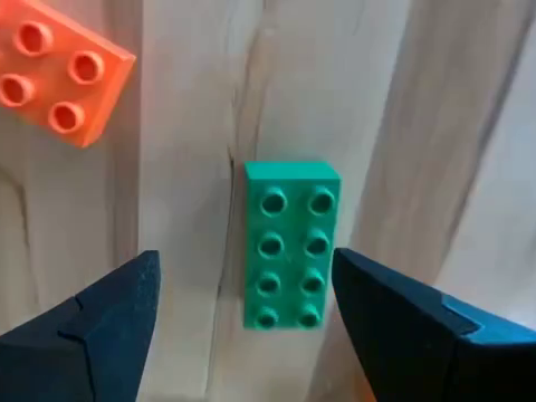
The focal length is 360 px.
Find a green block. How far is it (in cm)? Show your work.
Position in the image: (290, 259)
Endpoints: (291, 329), (292, 161)
Size in pixels = √((292 − 291)² + (329 − 161)²) = 168 px
Real size ≈ 6.6 cm
Distance from the camera = focal length × real size ÷ size in pixels = 360 × 6.6 ÷ 168 = 14.1 cm
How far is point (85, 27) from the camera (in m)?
0.12
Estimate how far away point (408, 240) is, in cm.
15.5
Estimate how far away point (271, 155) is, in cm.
14.0
